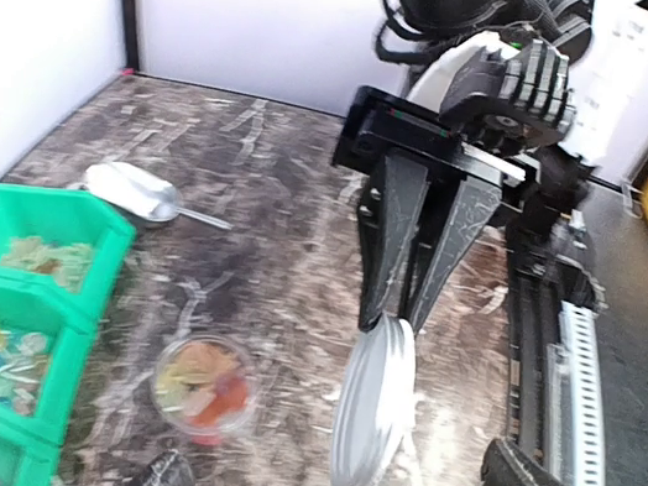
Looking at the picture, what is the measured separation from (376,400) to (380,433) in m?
0.01

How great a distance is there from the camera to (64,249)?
426mm

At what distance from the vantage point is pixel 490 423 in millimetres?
367

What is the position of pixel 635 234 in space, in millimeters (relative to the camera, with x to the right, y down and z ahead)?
(537, -17, 598)

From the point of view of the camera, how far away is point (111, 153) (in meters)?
0.55

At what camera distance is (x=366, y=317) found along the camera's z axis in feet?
0.59

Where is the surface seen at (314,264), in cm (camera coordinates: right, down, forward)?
(-1.0, 2.3, 47.2)

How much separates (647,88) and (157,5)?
905mm

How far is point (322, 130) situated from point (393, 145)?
1.596ft

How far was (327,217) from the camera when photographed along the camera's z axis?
0.52m

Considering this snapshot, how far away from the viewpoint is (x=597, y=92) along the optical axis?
15.04 inches

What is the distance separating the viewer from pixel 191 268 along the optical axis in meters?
0.44

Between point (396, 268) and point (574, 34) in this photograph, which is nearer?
point (396, 268)

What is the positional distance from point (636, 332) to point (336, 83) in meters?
0.63

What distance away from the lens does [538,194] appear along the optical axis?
0.49m

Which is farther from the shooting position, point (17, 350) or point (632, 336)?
point (632, 336)

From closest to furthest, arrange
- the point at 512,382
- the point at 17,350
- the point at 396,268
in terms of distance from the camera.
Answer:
1. the point at 396,268
2. the point at 17,350
3. the point at 512,382

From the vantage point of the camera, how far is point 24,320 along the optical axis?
1.114 feet

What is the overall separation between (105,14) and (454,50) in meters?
0.72

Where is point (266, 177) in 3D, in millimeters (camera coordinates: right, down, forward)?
(-76, -87, 558)

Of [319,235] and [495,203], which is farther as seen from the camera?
[319,235]

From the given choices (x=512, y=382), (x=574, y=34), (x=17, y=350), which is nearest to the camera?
(x=574, y=34)

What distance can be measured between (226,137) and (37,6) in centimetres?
38.0
